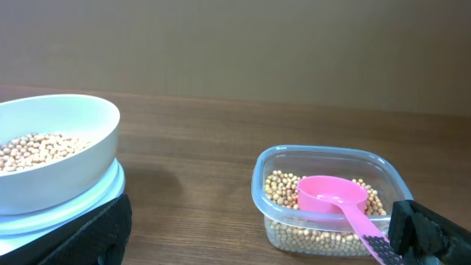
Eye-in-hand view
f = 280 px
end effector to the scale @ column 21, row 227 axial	11.3 centimetres
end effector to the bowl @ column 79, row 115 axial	25.3 centimetres
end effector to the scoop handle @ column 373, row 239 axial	7.8 centimetres
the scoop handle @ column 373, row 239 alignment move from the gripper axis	right by 8.1 centimetres / down by 10.3 centimetres
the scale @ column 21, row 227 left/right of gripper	left
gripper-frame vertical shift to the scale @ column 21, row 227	down by 13.4 centimetres
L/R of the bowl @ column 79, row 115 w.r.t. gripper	left
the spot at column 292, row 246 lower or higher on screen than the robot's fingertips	lower
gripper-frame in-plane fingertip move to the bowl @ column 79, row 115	left by 24.7 centimetres / down by 8.4 centimetres
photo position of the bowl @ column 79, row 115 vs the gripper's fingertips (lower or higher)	higher
